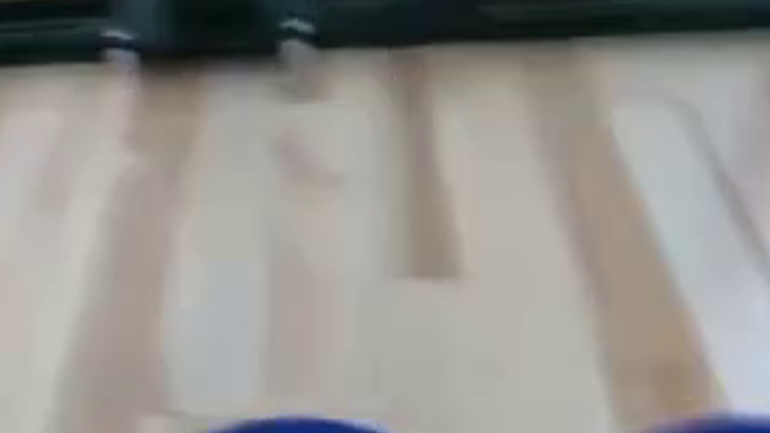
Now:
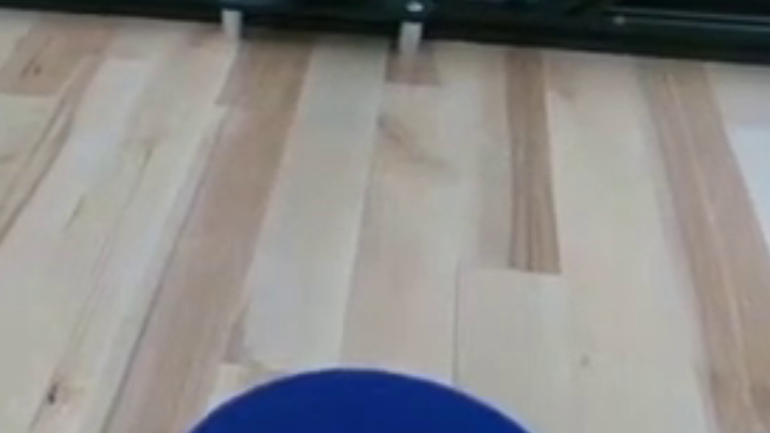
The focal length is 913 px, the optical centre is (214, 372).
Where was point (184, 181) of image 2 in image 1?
[93, 233]
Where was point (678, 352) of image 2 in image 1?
[577, 344]
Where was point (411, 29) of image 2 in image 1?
[295, 45]
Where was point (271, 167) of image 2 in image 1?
[176, 207]
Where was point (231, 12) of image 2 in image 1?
[120, 51]
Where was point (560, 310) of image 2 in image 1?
[464, 317]
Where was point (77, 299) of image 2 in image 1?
[2, 370]
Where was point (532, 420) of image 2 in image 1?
[447, 432]
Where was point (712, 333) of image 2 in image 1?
[608, 320]
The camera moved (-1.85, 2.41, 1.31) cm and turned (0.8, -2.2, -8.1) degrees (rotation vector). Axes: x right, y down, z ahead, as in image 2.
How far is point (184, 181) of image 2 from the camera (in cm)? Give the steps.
Match in image 1: (93, 233)
Lens distortion: small
Corrected for the turn = (93, 233) rotated by (-0.8, 2.2, 8.1) degrees = (148, 233)
Parallax in y = 233 - 181 = 52 px
Pixels from centre = 233 - 372 = -139 px
Depth = (focal length * move down - pixels from centre * move ahead) / parallax = (913 * 2.41 - (-139) * 1.31) / 52 = (2200.33 - (-182.09)) / 52 = 2382.42 / 52 = 45.8 cm
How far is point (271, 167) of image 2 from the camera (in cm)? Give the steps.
Match in image 1: (176, 207)
Lens distortion: small
Corrected for the turn = (176, 207) rotated by (-0.8, 2.2, 8.1) degrees = (234, 219)
Parallax in y = 219 - 167 = 52 px
Pixels from centre = 219 - 372 = -153 px
Depth = (focal length * move down - pixels from centre * move ahead) / parallax = (913 * 2.41 - (-153) * 1.31) / 52 = (2200.33 - (-200.43)) / 52 = 2400.76 / 52 = 46.2 cm
